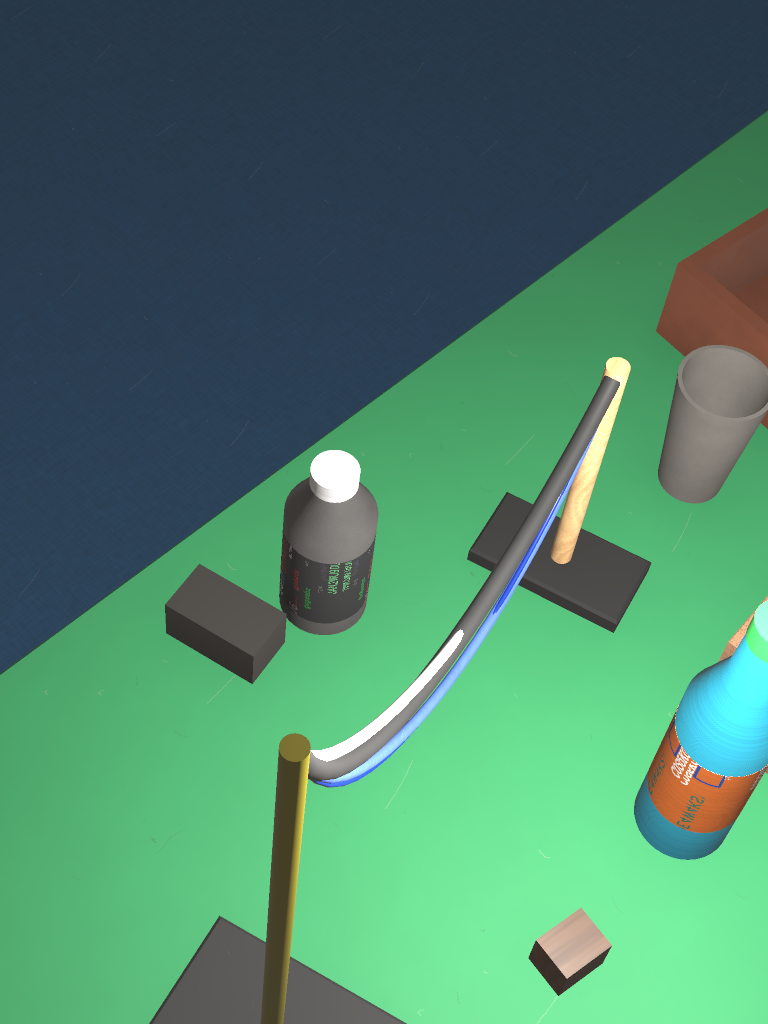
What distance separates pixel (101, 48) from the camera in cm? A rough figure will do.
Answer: Around 233 cm.
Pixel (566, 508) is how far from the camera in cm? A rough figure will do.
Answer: Around 109 cm.
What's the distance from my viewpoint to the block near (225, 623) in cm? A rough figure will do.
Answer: Around 106 cm.
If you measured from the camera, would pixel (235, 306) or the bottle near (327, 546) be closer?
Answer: The bottle near (327, 546).
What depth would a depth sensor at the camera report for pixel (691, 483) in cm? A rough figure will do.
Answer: Around 117 cm.
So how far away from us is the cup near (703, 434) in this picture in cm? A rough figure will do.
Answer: Around 112 cm.
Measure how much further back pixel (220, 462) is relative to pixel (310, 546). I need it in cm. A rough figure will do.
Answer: Around 92 cm.
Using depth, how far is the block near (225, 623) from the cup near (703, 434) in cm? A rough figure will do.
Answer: Around 34 cm.
